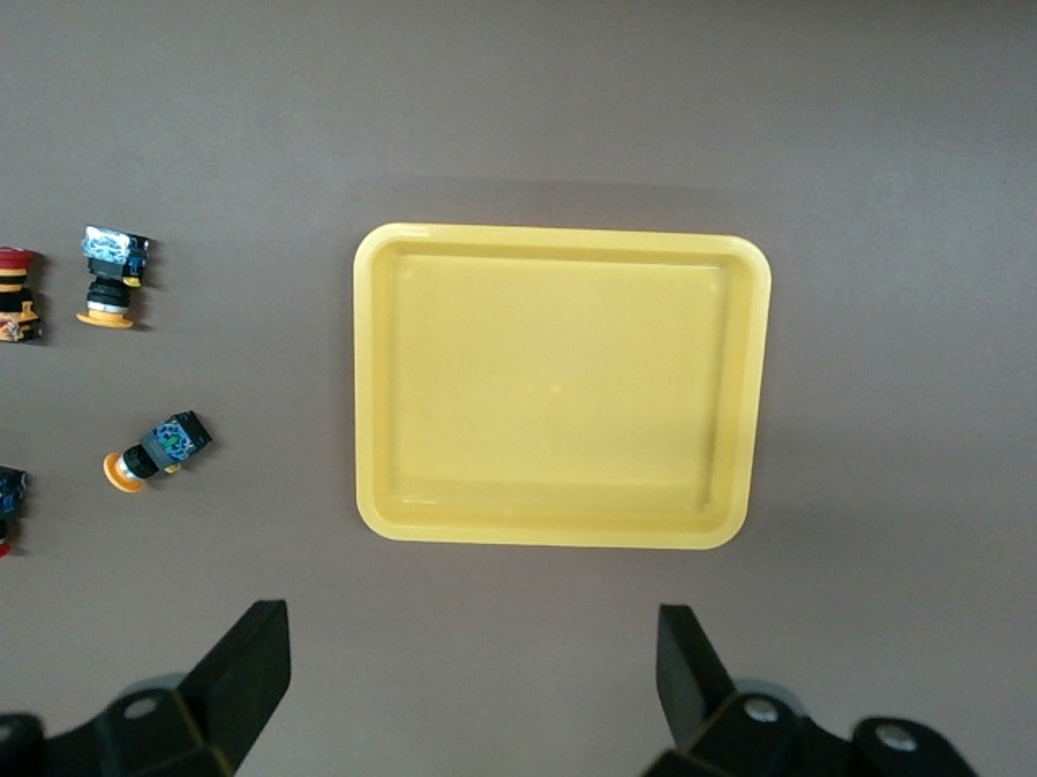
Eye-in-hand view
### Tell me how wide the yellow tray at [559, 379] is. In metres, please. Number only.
0.331

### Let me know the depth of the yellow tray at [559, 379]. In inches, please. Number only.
21.3

